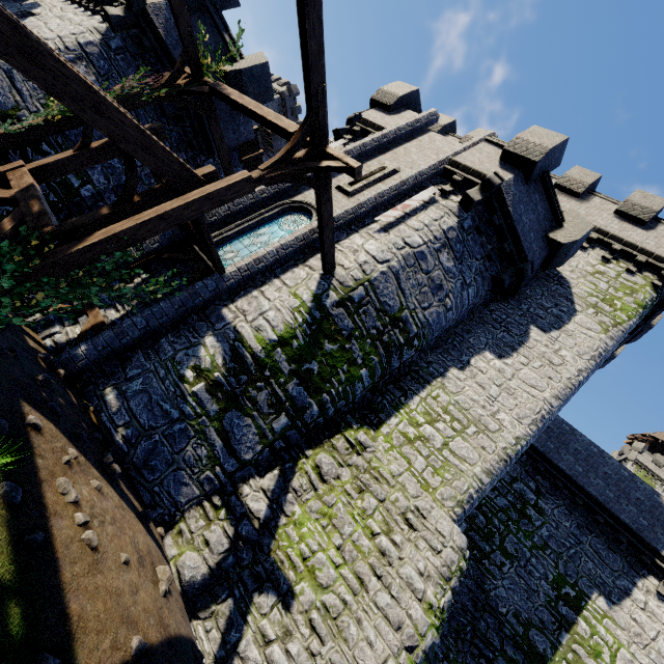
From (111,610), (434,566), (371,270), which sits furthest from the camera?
(371,270)

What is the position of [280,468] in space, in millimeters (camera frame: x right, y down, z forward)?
(-1376, 3657, 8898)

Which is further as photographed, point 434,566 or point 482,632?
point 482,632

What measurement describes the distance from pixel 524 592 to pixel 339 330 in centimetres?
1473

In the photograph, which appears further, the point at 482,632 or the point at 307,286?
the point at 482,632

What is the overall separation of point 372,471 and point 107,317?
8393 millimetres

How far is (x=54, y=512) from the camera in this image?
4.15 m

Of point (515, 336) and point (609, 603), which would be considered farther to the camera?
point (609, 603)

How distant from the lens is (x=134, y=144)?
5848 millimetres

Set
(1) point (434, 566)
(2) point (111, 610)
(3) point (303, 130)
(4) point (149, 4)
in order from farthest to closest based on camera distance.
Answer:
(4) point (149, 4)
(1) point (434, 566)
(3) point (303, 130)
(2) point (111, 610)

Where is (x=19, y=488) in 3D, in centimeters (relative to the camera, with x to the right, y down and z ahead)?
(-356, 178, 378)

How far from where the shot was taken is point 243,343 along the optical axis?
8.52 m

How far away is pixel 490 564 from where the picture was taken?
15.0 metres

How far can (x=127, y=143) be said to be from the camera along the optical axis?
577 centimetres

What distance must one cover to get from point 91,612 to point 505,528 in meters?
17.4

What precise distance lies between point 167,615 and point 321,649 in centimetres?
347

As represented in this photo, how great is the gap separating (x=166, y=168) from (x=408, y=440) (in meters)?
9.32

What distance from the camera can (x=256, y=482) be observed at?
861 cm

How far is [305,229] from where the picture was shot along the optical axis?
10086 millimetres

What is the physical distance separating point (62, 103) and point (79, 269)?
8.01 feet

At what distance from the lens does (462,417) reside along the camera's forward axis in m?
10.5

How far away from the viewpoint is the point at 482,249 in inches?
463

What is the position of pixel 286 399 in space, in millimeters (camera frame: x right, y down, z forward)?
(-1210, 1821, 8898)
